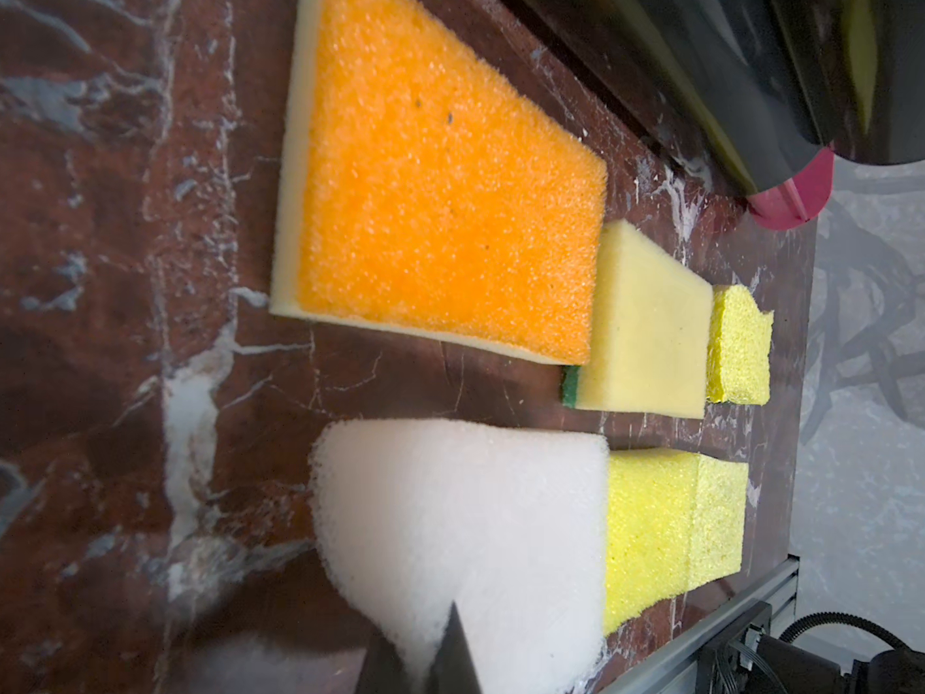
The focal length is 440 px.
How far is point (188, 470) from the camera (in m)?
0.092
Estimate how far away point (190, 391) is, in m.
0.092
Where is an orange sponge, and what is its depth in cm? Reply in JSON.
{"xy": [442, 195], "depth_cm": 10.9}
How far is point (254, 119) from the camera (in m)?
0.097
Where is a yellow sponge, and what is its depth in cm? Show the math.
Location: (738, 364)
Opposite edges: (737, 402), (743, 286)
Size in the image = sqrt((743 - 737)^2 + (402 - 286)^2) = 116 px
Physical size: about 7.1 cm
Distance from the camera = focal length * physical size / size in the image = 440 * 7.1 / 116 = 26.9 cm
